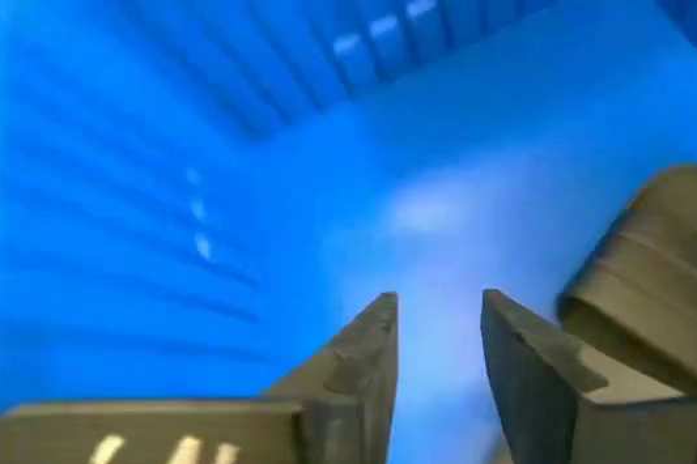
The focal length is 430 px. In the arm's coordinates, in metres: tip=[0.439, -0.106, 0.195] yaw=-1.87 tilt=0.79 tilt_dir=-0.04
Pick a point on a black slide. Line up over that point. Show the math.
Black slide: pixel (684, 288)
Spot straight below the gripper: (493, 376)
Error right in the image ≈ 0.113 m
Error up in the image ≈ 0.042 m
Image right, in the arm's axes = (cos(yaw), sin(yaw)) = (cos(-1.87), sin(-1.87)) = (-0.295, -0.956)
Image up, in the arm's axes = (-sin(yaw), cos(yaw)) = (0.956, -0.295)
Move = error right * image right + error up * image up = 0.113 * (-0.295, -0.956) + 0.042 * (0.956, -0.295) = (0.007, -0.120) m
Target = tip + move = (0.439, -0.106) + (0.007, -0.120) = (0.446, -0.226) m
Length of the move = sqrt(0.007^2 + (-0.120)^2) = 0.120 m
Already lined up (within 0.02 m)? 0.120 >= 0.02, so no
